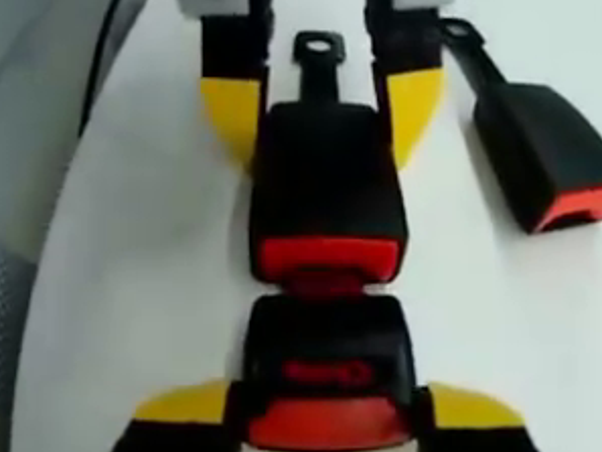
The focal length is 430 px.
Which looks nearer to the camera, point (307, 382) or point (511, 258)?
point (307, 382)

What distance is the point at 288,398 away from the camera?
0.350 feet

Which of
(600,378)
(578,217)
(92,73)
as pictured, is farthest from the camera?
(92,73)

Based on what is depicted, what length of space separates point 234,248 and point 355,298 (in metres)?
0.055

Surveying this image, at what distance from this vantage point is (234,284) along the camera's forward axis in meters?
0.153

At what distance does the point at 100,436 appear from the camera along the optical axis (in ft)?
0.400

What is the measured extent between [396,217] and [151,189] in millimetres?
104

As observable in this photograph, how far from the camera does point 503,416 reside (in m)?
0.084

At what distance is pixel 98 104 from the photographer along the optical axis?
204 mm

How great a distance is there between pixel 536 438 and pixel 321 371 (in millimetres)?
85

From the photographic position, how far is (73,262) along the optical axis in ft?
0.511

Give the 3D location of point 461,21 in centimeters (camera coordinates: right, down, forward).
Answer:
(10.0, -12.7, 23.3)

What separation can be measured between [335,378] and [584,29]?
0.326m

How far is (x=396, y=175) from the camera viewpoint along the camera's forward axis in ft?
0.471

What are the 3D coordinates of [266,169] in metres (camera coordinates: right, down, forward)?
(-0.011, -0.019, 0.140)

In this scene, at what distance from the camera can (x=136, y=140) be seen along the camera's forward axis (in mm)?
189

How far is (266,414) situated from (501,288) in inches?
3.93

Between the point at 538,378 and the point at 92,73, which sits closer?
the point at 538,378

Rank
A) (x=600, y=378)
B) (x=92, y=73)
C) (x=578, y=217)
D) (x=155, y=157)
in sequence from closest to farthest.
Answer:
1. (x=600, y=378)
2. (x=578, y=217)
3. (x=155, y=157)
4. (x=92, y=73)

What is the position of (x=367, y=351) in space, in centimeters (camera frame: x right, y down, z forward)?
(1.8, 3.5, 11.4)

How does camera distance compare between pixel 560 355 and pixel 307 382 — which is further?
pixel 560 355

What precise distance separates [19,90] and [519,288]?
243 millimetres

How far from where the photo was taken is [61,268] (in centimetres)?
15.4
